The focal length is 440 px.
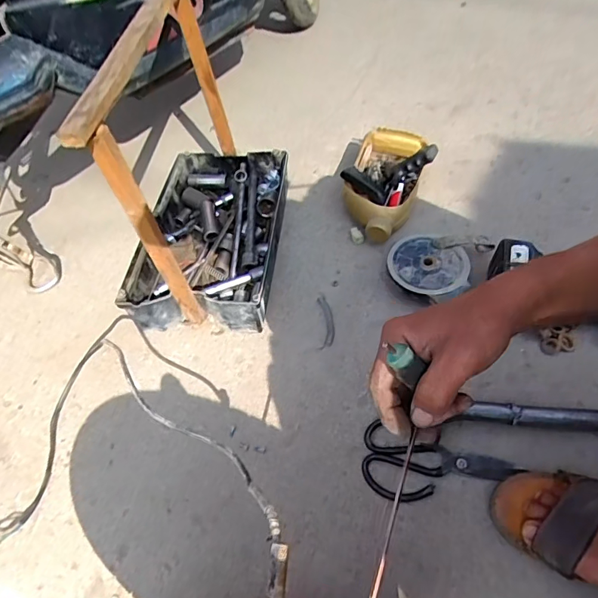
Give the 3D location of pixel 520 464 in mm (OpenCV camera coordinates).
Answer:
(268, 200, 531)

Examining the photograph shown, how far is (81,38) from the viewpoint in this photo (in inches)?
24.77

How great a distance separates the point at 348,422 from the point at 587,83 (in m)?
0.739

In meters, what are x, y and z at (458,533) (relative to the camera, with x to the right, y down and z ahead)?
(0.180, 0.265, 0.496)

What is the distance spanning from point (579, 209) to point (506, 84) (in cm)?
26.5

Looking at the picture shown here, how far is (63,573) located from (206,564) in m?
0.166

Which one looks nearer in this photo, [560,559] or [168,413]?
[560,559]

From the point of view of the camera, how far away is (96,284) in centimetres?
75.6

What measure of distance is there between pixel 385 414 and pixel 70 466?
0.466 m

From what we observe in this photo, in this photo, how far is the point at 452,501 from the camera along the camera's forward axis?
0.514m

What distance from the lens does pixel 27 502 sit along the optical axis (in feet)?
1.831

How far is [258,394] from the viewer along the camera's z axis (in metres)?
0.620

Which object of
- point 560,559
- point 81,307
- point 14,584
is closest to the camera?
point 560,559

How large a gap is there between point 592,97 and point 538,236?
11.68 inches

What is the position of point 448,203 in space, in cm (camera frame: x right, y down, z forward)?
(25.5, -16.3, 74.9)

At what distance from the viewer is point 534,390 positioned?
0.576 m

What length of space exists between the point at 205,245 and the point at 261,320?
0.180 meters

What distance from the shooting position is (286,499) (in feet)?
1.750

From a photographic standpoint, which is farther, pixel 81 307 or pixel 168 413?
pixel 81 307

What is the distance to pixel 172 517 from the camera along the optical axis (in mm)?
533

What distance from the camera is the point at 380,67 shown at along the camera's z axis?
843mm

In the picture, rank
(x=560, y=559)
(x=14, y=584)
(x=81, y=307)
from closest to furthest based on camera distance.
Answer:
(x=560, y=559) < (x=14, y=584) < (x=81, y=307)

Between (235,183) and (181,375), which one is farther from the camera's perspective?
(235,183)
